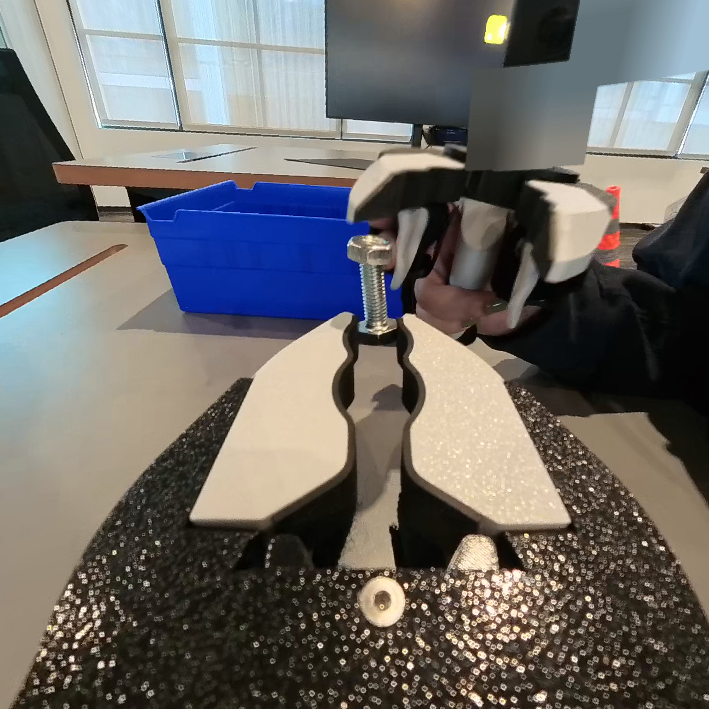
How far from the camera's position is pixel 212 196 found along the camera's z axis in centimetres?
45.1

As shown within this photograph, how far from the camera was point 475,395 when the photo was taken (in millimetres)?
89

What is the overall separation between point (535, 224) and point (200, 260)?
305 millimetres

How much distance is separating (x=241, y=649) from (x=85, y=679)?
0.78 inches

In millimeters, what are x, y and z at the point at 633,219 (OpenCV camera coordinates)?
(3111, -1498, 3852)

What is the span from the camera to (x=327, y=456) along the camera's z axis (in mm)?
76

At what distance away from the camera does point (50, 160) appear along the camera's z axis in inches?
49.30

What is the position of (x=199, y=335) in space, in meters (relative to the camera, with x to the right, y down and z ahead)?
(-0.140, -0.019, 0.352)

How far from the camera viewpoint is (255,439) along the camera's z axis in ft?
0.263

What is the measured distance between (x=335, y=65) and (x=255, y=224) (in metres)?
2.599

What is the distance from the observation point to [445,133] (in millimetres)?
2546

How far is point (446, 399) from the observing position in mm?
89

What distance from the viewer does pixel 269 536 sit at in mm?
64

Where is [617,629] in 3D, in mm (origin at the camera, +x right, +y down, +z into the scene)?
(36, 37, 49)

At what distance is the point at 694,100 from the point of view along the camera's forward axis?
345.9 centimetres

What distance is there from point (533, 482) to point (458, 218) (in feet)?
0.585

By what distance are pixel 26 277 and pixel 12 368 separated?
23.4 centimetres
